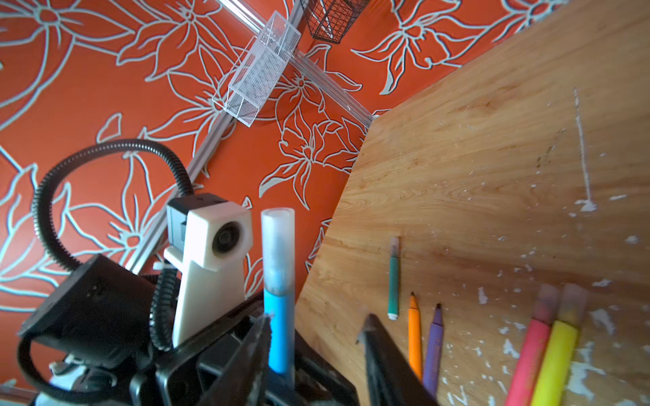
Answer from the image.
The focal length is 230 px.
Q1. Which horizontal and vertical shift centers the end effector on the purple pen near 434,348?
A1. The move is 6.0 inches right and 8.1 inches down.

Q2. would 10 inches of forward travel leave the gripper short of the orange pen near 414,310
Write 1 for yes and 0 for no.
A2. 0

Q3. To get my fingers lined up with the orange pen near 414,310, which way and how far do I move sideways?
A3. For the orange pen near 414,310: 5.7 inches right.

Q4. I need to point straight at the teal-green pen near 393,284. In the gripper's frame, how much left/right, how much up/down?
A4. The alignment correction needed for the teal-green pen near 393,284 in the end effector's frame is 5.3 inches right and 8.5 inches down.

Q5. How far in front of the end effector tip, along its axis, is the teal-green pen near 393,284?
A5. Roughly 8.8 inches.

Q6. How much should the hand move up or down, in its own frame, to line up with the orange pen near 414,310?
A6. The up/down offset of the orange pen near 414,310 from the tool axis, in the tool frame, is 8.1 inches down.

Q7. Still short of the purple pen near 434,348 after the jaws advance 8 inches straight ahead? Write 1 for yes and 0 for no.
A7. 0

